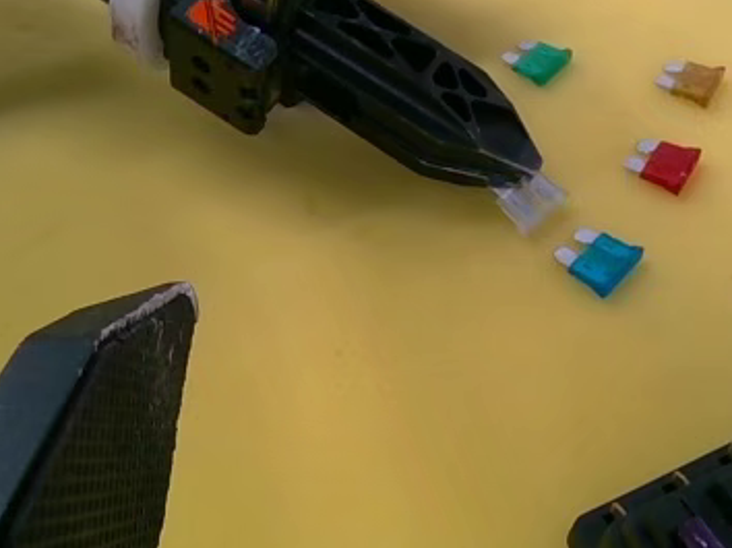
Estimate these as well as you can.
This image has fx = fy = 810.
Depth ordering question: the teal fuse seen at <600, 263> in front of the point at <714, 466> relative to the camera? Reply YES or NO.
NO
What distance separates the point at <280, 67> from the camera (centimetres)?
23 centimetres
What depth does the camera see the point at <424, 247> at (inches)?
9 inches
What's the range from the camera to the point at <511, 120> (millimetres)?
236 millimetres
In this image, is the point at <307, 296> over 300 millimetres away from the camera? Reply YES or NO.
NO
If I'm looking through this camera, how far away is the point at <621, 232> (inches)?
9 inches
